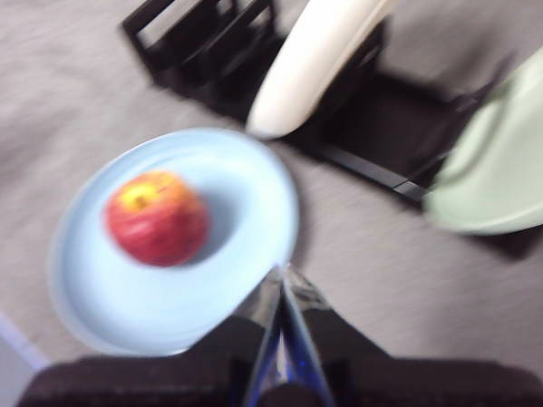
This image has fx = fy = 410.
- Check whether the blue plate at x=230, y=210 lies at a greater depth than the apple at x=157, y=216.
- Yes
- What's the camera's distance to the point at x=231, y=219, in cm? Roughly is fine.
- Approx. 36 cm
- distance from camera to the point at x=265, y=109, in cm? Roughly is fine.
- Approx. 26 cm
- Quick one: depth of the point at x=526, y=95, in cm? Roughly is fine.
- Approx. 32 cm
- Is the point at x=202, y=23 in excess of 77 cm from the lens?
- No
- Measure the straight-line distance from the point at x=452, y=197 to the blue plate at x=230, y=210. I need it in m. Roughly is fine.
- Approx. 0.18 m
